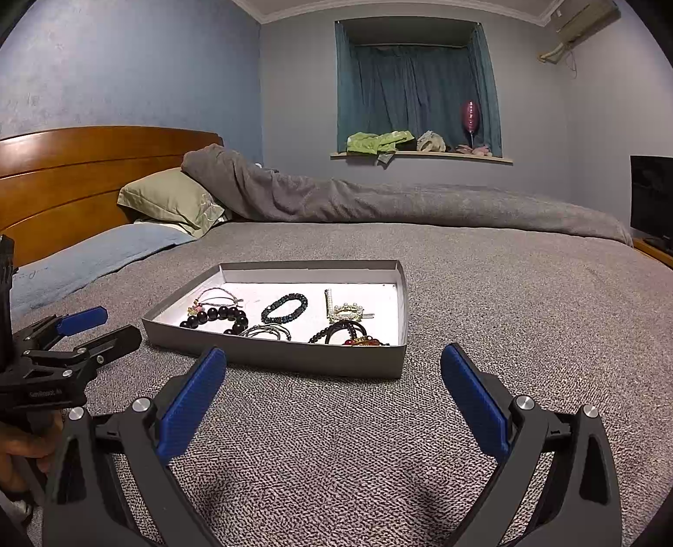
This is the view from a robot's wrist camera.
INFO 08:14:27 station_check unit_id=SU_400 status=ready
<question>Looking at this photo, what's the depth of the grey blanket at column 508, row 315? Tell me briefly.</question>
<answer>Estimated at 257 mm.</answer>
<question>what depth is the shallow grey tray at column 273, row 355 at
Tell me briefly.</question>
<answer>214 mm from the camera.</answer>
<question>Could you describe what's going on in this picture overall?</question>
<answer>This is a bedroom seen from just above a bed with a textured grey cover, where an open shallow box of jewellery has been set down. Dark gripper jaws with blue pads reach in from the bottom, and another gripper and part of a hand show at the left. Behind the bed are pale walls and a window with blue-green curtains.</answer>
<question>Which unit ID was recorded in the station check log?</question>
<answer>SU_400</answer>
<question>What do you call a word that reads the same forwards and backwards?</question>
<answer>It is called a palindrome, like "level".</answer>
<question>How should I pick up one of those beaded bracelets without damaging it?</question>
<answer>Lift it gently, without pulling the beads.</answer>
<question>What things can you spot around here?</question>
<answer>I can see a bed, a pillow, a wooden headboard, a rolled-back blanket, a box of bracelets, grippers with blue pads, curtains, a balloon and a black screen.</answer>
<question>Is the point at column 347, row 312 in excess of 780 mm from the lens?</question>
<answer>no</answer>
